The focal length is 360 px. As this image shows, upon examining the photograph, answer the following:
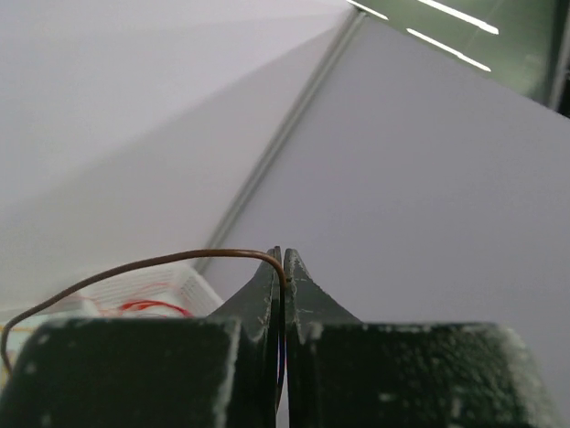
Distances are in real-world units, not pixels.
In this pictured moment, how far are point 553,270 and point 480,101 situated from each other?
14.65 inches

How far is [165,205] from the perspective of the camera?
2.894 ft

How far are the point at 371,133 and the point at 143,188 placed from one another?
0.55 meters

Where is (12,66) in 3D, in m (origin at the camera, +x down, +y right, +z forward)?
(-0.209, -0.385, 0.503)

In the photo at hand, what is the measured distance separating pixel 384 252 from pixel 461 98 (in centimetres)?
38.3

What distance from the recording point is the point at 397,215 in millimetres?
823

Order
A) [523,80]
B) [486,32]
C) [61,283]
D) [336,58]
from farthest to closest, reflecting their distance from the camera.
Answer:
[523,80], [486,32], [336,58], [61,283]

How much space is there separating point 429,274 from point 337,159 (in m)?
0.36

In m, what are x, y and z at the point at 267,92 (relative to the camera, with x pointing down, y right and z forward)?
(-0.297, -0.043, 0.875)

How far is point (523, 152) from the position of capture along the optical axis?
708 mm

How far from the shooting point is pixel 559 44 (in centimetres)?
302.5

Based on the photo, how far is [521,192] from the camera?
2.302 ft

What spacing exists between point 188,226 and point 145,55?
486mm

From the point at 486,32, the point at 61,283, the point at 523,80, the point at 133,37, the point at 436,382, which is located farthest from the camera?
the point at 523,80

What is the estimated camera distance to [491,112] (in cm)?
74.8

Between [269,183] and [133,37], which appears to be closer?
[133,37]

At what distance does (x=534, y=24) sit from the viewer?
292.6cm

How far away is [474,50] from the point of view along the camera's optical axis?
10.851 ft

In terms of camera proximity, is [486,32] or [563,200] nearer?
[563,200]

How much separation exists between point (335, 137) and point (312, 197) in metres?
0.17

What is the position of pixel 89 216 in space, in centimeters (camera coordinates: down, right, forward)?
(0.5, -41.3, 75.1)

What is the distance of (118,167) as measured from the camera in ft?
2.38
